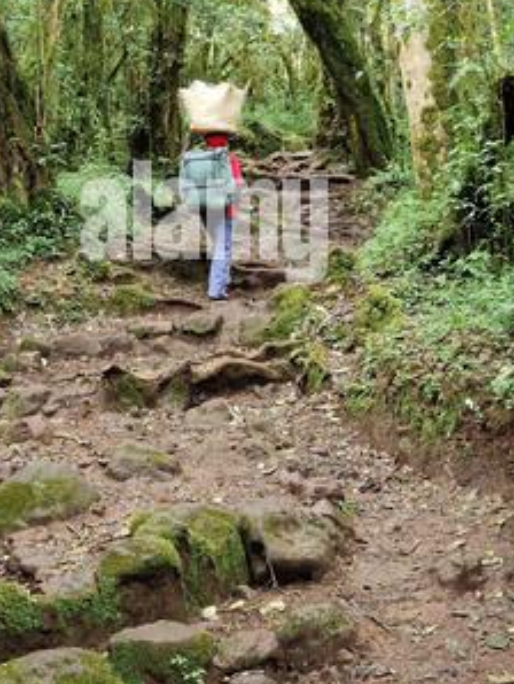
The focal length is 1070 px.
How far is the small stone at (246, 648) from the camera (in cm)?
469.9
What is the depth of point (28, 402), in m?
8.414
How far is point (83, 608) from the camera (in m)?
4.809
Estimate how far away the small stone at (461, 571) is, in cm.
539.8
